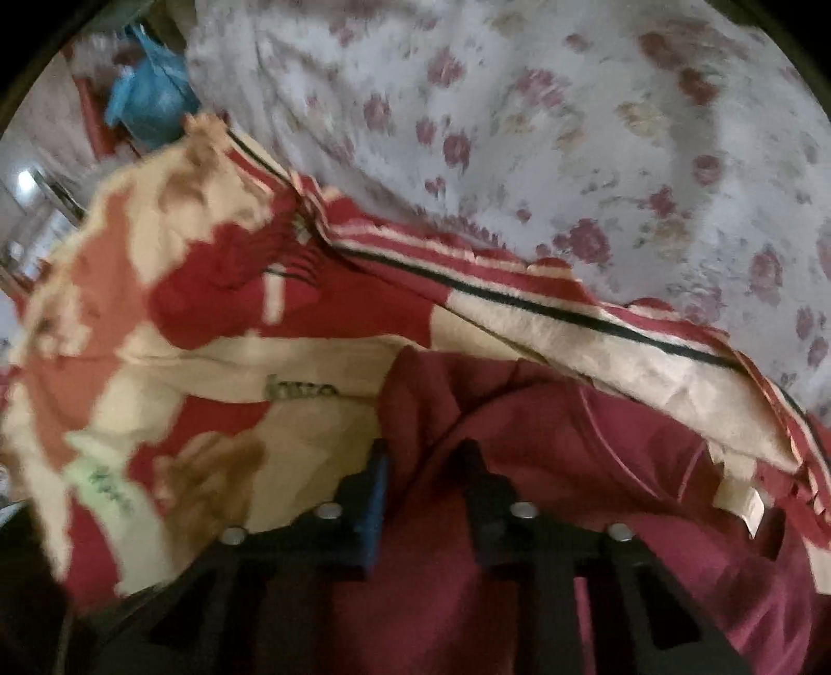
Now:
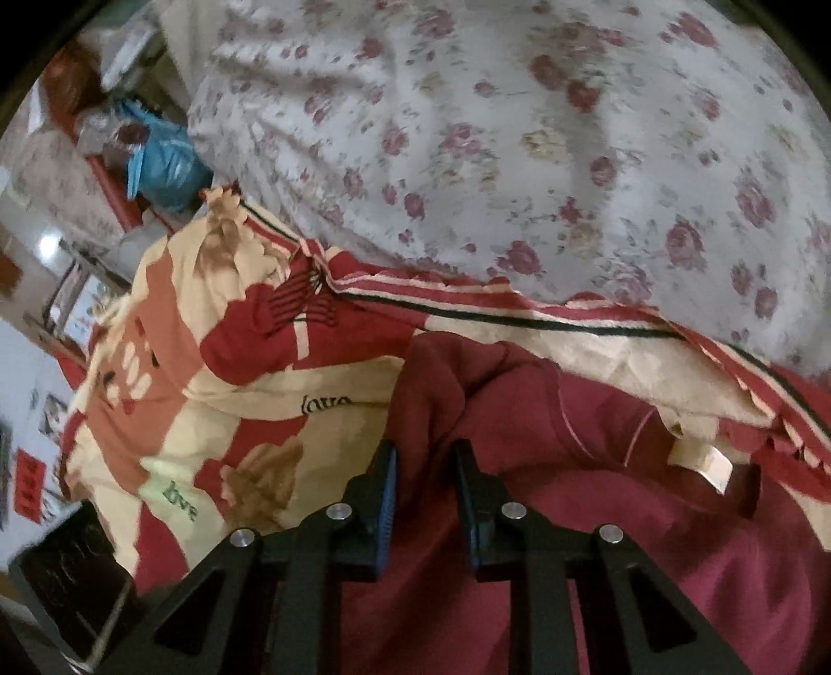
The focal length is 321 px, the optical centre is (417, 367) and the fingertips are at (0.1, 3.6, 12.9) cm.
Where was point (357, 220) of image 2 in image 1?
[372, 159]
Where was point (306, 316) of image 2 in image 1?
[283, 270]
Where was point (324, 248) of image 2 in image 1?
[320, 188]
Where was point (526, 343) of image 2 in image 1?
[581, 349]
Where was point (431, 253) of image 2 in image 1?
[467, 212]
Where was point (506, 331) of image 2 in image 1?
[555, 327]
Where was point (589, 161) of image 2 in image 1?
[694, 156]
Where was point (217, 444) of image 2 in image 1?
[155, 424]
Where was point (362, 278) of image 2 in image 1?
[365, 229]
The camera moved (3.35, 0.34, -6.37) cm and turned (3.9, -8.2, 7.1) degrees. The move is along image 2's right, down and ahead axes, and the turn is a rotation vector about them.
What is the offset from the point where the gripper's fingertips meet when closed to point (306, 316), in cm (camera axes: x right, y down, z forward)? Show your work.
In image 1: (283, 270)
Lens distortion: too large to triangulate
Depth by eye ≈ 28.7 cm
Right of the camera ≈ -10.5 cm
Down from the camera ≈ -4.8 cm
From the fingertips = (right, down, depth) - fingertips = (-10.5, -4.8, 28.7) - (0.1, 3.6, 12.9) = (-10.6, -8.4, 15.8) cm
If I closed now, would that point be between the fingertips? no
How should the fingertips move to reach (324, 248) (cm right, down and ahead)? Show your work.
In image 1: (320, 188)
Lens distortion: too large to triangulate
Depth by eye ≈ 31.0 cm
Right of the camera ≈ -9.8 cm
Down from the camera ≈ -12.5 cm
From the fingertips = (right, down, depth) - fingertips = (-9.8, -12.5, 31.0) - (0.1, 3.6, 12.9) = (-9.9, -16.1, 18.1) cm
If I closed now, would that point be between the fingertips? no
